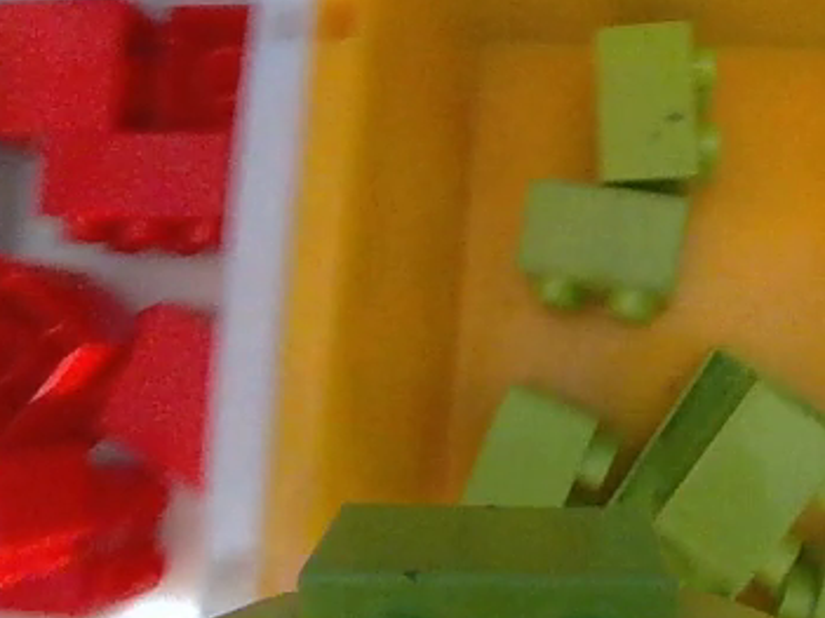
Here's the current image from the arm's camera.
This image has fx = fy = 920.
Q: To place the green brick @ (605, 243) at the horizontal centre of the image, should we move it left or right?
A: Left.
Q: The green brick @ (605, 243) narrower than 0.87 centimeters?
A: No.
